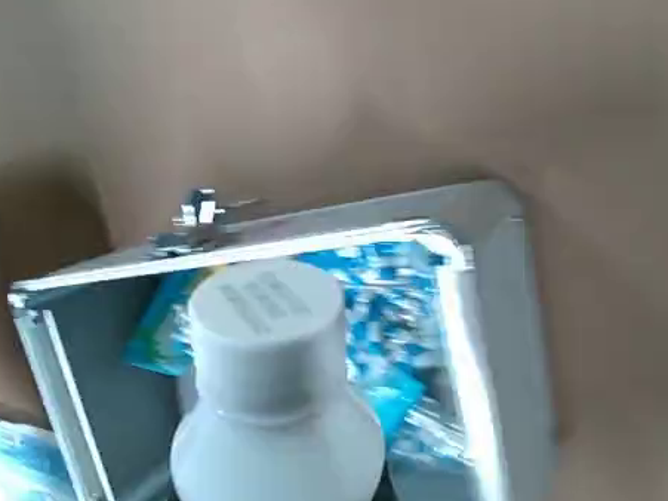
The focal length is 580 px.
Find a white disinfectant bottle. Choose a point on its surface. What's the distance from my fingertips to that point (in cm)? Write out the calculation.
Where the fingertips would meet: pixel (291, 483), depth ≈ 15.6 cm
White disinfectant bottle: pixel (277, 429), depth ≈ 10.4 cm
Ahead = object depth - fingertip depth = 10.4 - 15.6 = -5.2 cm
Right of the fingertips ≈ 0.0 cm
Down from the fingertips ≈ -2.8 cm
Distance = √(ahead² + right² + down²) = √((-5.2)² + 0.0² + (-2.8)²) = 5.9 cm
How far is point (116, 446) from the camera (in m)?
0.35
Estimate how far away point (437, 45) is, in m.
0.29
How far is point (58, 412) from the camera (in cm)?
32.4
